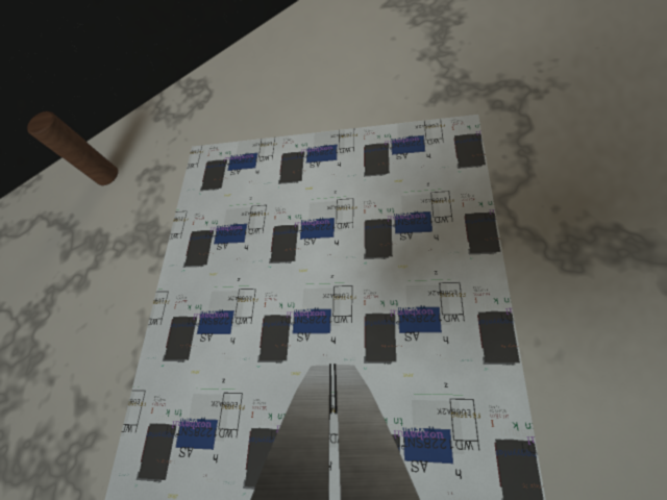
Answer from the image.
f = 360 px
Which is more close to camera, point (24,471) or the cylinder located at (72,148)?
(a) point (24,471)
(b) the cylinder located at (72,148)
a
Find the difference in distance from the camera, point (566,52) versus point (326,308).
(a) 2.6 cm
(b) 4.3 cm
b
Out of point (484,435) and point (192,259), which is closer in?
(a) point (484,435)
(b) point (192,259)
a
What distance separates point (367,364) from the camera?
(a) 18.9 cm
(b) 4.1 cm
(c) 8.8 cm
a
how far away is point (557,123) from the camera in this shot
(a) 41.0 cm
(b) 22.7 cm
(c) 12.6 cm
b
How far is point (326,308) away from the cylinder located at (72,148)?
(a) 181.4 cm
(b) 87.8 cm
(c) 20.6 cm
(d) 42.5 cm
c
